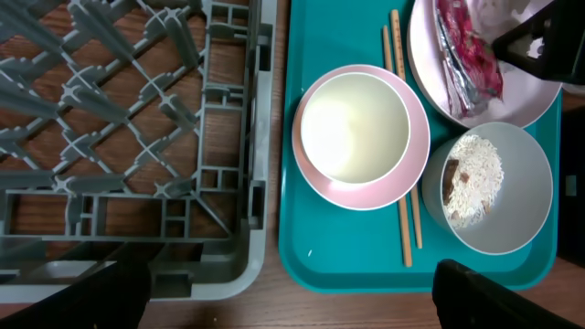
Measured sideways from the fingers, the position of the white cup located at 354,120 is 2.1 in right.
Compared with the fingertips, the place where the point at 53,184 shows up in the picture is higher.
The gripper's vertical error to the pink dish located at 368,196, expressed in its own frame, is 2.5 in down.
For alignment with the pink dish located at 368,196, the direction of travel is right.
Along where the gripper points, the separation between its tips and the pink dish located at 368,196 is 5.6 in.
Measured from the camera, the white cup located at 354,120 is 10.3 in away.
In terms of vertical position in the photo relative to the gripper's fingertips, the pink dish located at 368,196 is further up.
